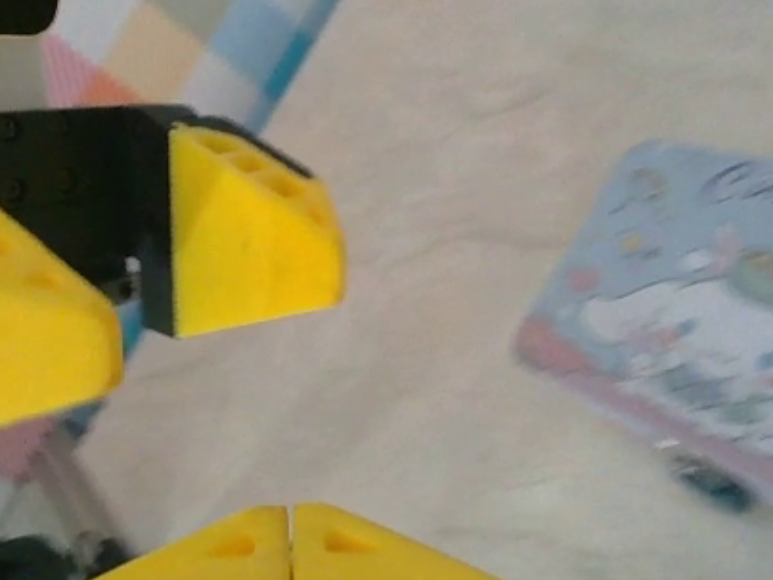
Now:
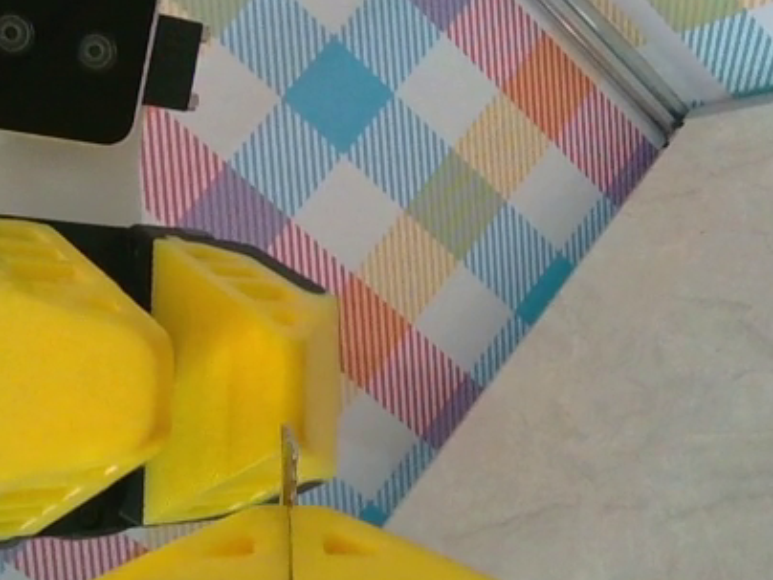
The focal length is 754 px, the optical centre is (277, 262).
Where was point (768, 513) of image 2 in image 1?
[463, 252]
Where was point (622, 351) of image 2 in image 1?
[355, 122]
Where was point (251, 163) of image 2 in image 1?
out of view
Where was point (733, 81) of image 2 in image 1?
out of view
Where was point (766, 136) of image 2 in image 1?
out of view
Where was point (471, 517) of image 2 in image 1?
hidden
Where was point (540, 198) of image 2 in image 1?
out of view
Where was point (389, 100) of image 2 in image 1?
out of view
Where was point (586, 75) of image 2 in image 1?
out of view
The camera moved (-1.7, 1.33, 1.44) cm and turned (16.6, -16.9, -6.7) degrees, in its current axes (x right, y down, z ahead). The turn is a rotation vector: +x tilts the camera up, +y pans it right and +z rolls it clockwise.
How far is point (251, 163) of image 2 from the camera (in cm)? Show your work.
Same point in image 1: out of view, so can't triangulate
Estimated depth ~ 76.2 cm
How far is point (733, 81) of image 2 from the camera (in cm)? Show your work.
Same point in image 1: out of view, so can't triangulate
Estimated depth ~ 76.3 cm
